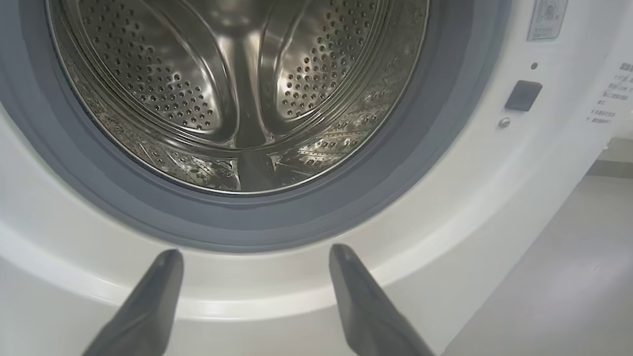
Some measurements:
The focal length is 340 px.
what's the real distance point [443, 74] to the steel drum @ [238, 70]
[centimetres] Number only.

35.6

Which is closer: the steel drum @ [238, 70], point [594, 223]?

steel drum @ [238, 70]

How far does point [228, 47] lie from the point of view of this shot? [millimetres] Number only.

512

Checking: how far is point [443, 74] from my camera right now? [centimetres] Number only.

26.9

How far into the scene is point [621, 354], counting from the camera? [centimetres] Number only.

67.7

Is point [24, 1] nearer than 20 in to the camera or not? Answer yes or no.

Yes.

